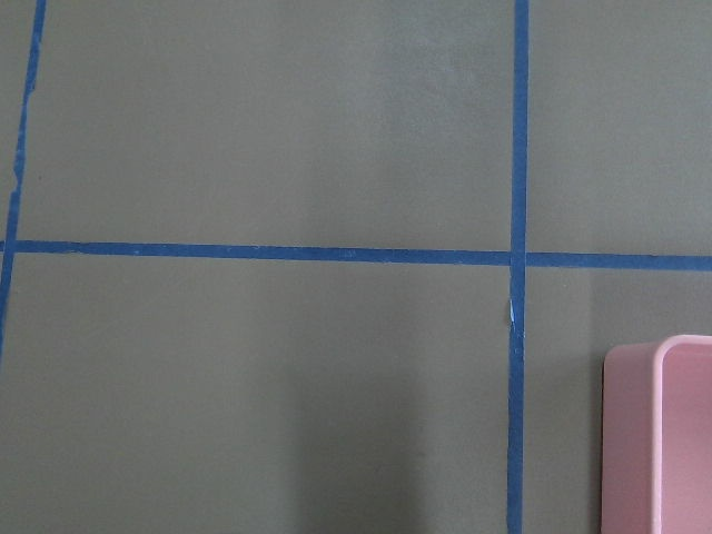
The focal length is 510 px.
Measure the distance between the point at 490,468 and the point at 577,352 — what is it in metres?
0.100

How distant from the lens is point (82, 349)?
0.401 metres

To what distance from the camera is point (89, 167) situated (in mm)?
418

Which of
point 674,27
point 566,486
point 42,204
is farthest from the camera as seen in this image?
point 42,204

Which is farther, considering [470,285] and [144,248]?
[144,248]

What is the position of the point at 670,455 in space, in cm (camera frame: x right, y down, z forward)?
(20.5, 12.5, 33.6)

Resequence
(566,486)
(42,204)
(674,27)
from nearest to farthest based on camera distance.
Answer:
(566,486)
(674,27)
(42,204)

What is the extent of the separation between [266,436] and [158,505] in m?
0.096

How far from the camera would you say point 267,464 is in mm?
373

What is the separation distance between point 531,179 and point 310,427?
23.9cm

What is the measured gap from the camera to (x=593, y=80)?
0.372 m

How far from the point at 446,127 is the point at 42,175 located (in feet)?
1.081

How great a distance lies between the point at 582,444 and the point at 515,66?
0.273 metres

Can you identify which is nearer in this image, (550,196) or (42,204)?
(550,196)

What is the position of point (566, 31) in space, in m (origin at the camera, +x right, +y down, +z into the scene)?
(0.154, -0.172, 0.378)

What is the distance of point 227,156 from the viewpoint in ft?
1.323

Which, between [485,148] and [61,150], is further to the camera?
[61,150]

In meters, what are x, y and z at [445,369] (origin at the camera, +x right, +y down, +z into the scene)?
(0.062, 0.074, 0.364)

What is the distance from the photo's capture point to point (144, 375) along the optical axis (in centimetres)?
39.2

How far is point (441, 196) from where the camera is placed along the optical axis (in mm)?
378

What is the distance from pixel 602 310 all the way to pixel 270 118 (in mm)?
282

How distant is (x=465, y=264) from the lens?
370 mm

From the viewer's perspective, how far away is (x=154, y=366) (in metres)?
0.392
